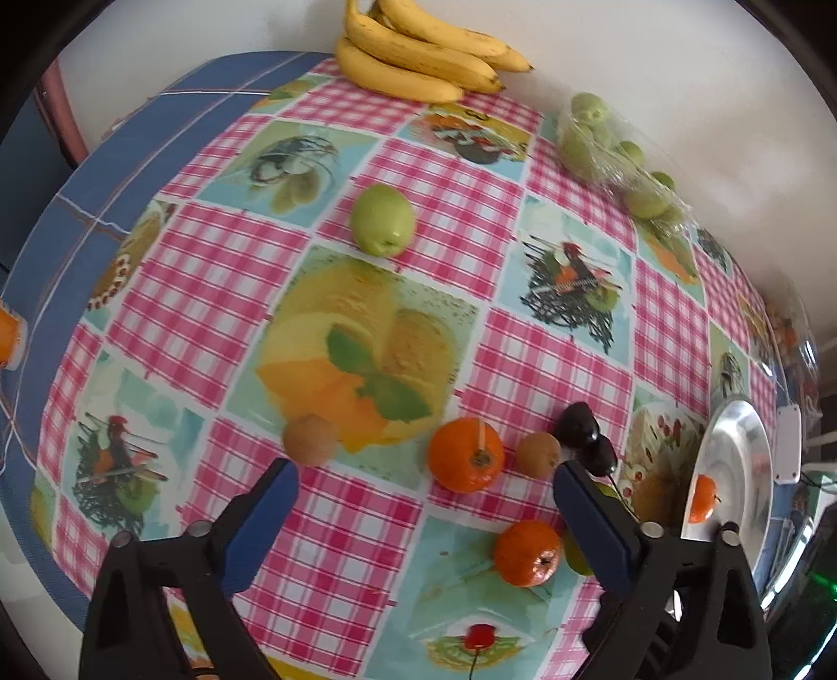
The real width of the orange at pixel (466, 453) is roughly 3.7 cm.
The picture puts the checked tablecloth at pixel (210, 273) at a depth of 17.1 cm.
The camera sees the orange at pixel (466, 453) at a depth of 13.9 cm.
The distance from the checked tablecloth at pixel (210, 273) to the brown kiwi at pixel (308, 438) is 13.3 cm.
